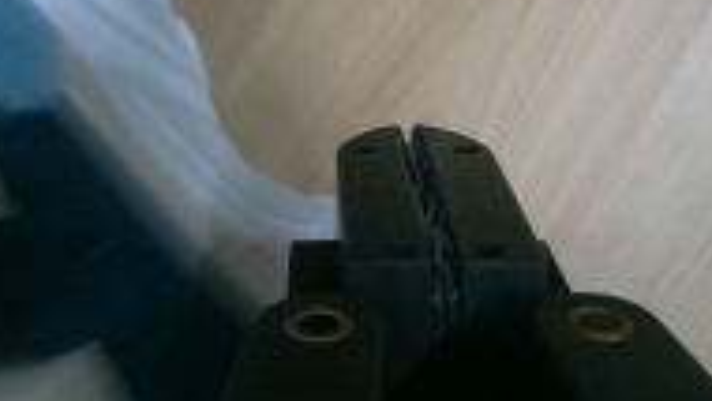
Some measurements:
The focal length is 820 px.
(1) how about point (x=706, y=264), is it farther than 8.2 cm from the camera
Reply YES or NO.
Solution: YES
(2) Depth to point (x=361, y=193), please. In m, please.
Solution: about 0.104 m
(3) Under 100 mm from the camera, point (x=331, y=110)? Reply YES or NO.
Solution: NO
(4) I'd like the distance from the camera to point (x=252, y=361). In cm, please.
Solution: about 7.3 cm
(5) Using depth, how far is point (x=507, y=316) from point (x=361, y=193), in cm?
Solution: about 2.6 cm
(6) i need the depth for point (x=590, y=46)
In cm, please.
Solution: about 20.1 cm
